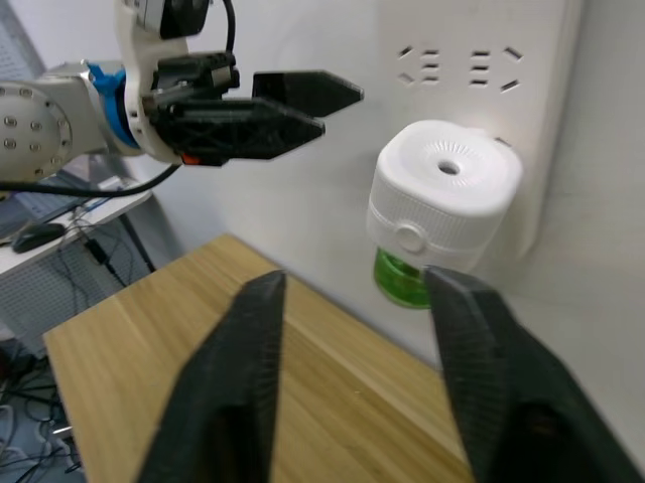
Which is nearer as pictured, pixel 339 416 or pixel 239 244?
pixel 339 416

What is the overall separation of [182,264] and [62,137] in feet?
1.376

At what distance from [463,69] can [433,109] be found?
0.085 feet

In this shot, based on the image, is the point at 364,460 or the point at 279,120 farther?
the point at 364,460

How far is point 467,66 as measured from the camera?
6.75 inches

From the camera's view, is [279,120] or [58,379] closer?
[279,120]

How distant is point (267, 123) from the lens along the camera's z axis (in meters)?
0.182

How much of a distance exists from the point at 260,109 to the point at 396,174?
0.254 ft

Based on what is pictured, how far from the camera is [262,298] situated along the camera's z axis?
0.080 metres

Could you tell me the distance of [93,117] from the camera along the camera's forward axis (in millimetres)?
231

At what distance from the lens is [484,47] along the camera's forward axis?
0.163m

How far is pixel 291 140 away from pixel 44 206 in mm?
1080

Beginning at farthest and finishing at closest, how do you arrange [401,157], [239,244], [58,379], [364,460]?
[239,244] → [58,379] → [364,460] → [401,157]

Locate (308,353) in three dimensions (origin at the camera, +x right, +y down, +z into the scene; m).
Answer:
(-0.016, 0.130, 0.445)

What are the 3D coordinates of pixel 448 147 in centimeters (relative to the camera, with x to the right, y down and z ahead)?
(5.1, -3.7, 15.8)

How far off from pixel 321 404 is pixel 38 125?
1.077 feet

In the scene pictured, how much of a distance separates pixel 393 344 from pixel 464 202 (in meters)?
0.331

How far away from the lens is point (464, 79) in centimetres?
17.6

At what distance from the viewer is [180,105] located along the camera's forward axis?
200 millimetres

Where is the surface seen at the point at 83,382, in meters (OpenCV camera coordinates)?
(-0.283, 0.170, 0.459)

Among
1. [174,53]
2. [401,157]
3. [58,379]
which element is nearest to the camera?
[401,157]

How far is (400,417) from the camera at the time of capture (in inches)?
14.57

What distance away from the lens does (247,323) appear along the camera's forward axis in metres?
0.073
